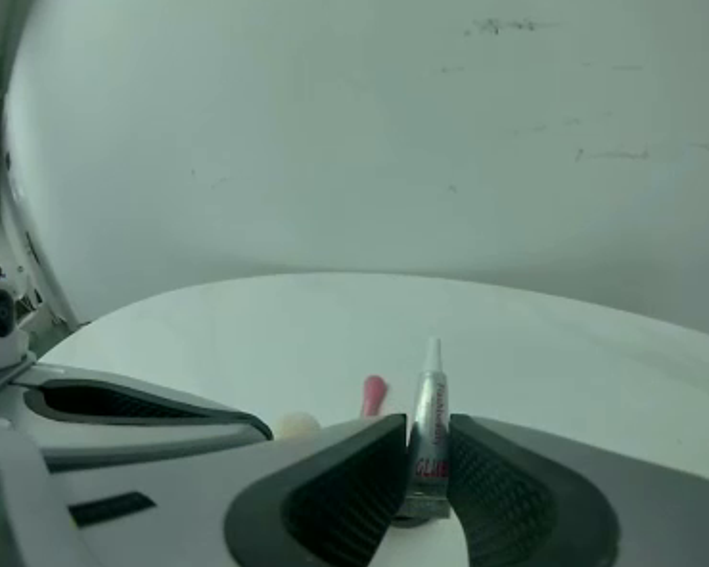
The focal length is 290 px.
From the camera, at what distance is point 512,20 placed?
8.52 inches

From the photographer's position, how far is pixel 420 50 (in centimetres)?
28.2

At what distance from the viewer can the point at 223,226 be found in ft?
1.929

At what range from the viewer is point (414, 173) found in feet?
1.175

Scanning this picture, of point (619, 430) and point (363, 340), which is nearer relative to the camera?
point (619, 430)

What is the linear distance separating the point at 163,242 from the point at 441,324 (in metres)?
0.754

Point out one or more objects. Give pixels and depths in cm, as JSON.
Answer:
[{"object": "small tube", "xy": [430, 378], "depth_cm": 12.1}]

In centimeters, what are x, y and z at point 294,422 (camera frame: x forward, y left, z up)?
(17.8, 4.1, -8.7)

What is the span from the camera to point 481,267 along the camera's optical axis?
1.215 feet

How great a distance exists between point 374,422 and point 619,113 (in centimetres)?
38.0

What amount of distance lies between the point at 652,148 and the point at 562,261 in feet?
0.597

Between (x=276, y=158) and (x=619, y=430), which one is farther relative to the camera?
(x=276, y=158)

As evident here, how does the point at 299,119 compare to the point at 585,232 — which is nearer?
the point at 585,232

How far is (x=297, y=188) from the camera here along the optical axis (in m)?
0.458

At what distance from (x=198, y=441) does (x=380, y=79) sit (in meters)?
0.392

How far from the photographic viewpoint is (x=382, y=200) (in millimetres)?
399

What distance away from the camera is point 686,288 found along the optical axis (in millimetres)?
228

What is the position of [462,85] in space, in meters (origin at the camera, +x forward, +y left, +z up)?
(0.279, -0.114, 0.232)
